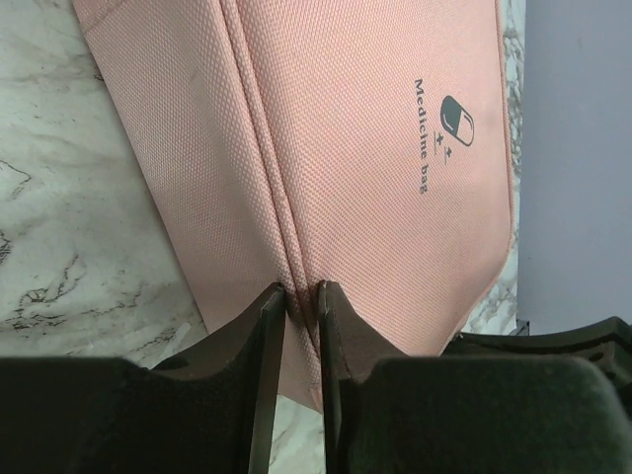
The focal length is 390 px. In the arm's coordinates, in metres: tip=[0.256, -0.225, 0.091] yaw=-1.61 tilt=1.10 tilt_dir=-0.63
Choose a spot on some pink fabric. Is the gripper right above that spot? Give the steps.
Pink fabric: pixel (319, 140)
Spot straight below the gripper: (190, 272)
Error right in the picture: about -0.004 m
Error up in the picture: about 0.054 m
Picture right, in the arm's axes = (cos(yaw), sin(yaw)) = (cos(-1.61), sin(-1.61)) = (-0.039, -0.999)
Picture up, in the arm's axes = (-sin(yaw), cos(yaw)) = (0.999, -0.039)
Move = error right * picture right + error up * picture up = -0.004 * (-0.039, -0.999) + 0.054 * (0.999, -0.039) = (0.054, 0.002) m
Goal = tip + move = (0.256, -0.225) + (0.054, 0.002) = (0.310, -0.223) m
Length of the move = sqrt(0.054^2 + 0.002^2) = 0.054 m
Lined up (within 0.02 m)? 0.054 >= 0.02, so no
